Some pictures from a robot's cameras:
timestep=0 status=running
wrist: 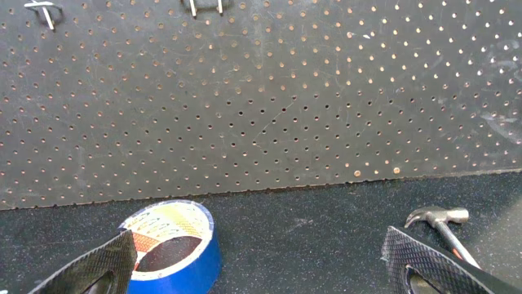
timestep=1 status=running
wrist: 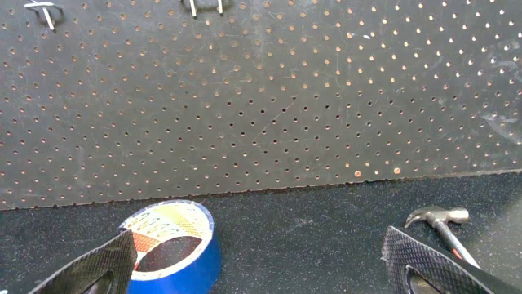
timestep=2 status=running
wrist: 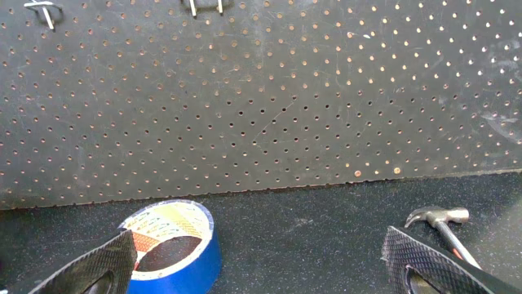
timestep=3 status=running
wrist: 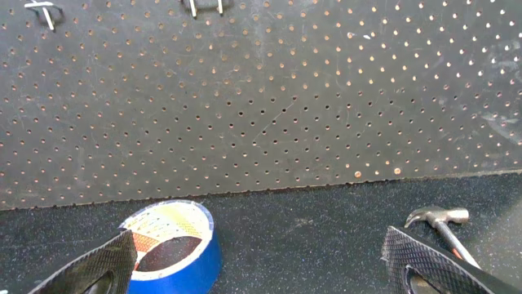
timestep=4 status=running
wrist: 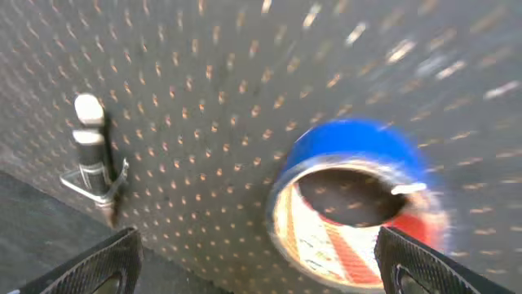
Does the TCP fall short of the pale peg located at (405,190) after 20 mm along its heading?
yes

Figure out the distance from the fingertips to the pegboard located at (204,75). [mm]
roughly 124 mm

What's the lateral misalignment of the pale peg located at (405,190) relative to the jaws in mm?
right by 69 mm

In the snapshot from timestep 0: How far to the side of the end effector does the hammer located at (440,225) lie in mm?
right by 182 mm

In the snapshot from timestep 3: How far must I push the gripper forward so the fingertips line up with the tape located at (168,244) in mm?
roughly 130 mm

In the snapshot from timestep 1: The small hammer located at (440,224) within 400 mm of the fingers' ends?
yes

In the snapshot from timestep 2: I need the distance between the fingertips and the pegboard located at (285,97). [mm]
roughly 233 mm

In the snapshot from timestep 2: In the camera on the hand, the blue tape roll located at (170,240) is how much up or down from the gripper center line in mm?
down by 153 mm

